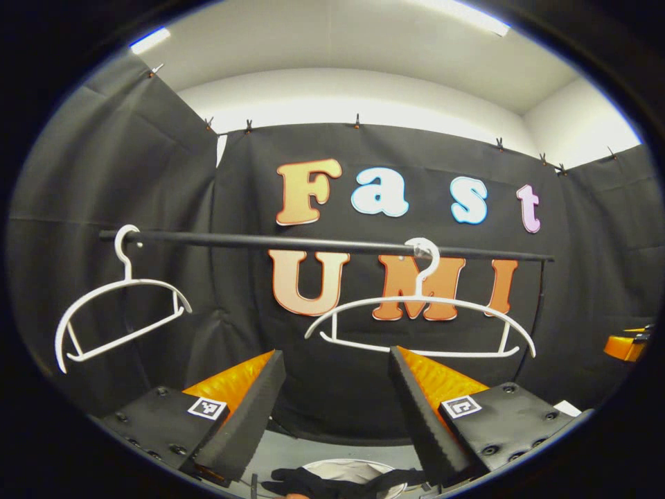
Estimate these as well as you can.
**Question:** distance camera pixel column 275, row 314
1: 36.5 centimeters
2: 88.8 centimeters
3: 56.9 centimeters
**Answer:** 2

**Question:** farther from camera: pixel column 380, row 388 than pixel column 249, row 242?
1: No
2: Yes
**Answer:** 2

**Question:** Can you tell how far pixel column 475, row 303 is from the camera?
1: 122.0 centimeters
2: 197.6 centimeters
3: 75.4 centimeters
**Answer:** 3

**Question:** farther from camera: pixel column 256, row 215 or pixel column 413, row 263?
1: pixel column 413, row 263
2: pixel column 256, row 215
**Answer:** 2

**Question:** Along the viewing direction, how far away is pixel column 361, row 415?
1: 80.9 centimeters
2: 35.9 centimeters
3: 53.9 centimeters
4: 23.9 centimeters
**Answer:** 1

